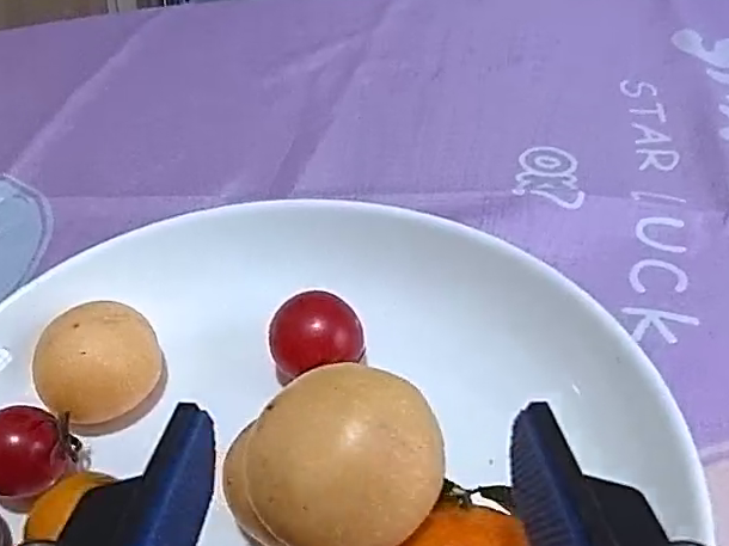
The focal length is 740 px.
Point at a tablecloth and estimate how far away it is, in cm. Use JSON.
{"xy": [373, 100], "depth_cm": 40.4}
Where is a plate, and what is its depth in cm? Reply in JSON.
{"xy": [612, 363], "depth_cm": 20.4}
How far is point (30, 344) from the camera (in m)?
0.252
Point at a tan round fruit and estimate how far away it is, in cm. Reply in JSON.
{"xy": [345, 461], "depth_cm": 14.9}
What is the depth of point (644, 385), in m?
0.193
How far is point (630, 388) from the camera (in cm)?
19.7
